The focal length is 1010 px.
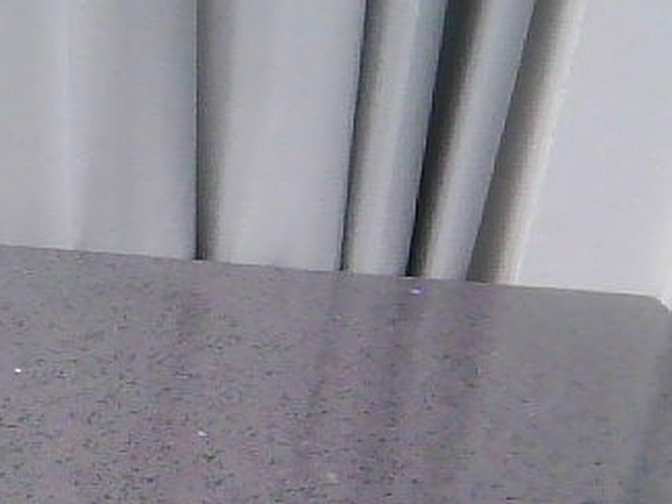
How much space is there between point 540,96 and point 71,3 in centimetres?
33.4

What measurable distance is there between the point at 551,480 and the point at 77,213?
0.387m

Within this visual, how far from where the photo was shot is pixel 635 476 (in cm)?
55.8

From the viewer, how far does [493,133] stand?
2.453ft

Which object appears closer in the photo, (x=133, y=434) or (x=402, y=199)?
(x=133, y=434)

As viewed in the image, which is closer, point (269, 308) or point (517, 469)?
point (517, 469)

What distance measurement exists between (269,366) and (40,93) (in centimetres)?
27.2

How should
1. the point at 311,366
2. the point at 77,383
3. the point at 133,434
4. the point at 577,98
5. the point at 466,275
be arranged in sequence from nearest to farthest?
1. the point at 133,434
2. the point at 77,383
3. the point at 311,366
4. the point at 577,98
5. the point at 466,275

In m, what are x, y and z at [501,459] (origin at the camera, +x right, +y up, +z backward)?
(0.088, -0.112, -0.553)

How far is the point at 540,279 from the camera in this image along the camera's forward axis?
0.796 metres

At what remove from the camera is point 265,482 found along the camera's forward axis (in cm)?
49.6

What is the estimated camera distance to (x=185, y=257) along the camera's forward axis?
756mm

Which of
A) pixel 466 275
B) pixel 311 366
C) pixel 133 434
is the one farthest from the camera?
pixel 466 275

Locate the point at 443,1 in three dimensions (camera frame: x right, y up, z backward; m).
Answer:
(0.070, 0.167, -0.704)

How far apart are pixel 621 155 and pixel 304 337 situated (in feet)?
0.904

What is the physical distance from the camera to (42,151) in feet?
2.390

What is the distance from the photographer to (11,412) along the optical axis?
519 mm

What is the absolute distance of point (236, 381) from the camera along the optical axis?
1.934 feet

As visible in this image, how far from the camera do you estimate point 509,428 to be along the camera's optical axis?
23.09 inches

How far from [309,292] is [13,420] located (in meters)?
0.270

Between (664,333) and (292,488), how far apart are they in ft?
1.183

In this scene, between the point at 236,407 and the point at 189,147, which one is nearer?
the point at 236,407

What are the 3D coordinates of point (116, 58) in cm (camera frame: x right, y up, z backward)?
(-15.1, 13.4, -69.6)
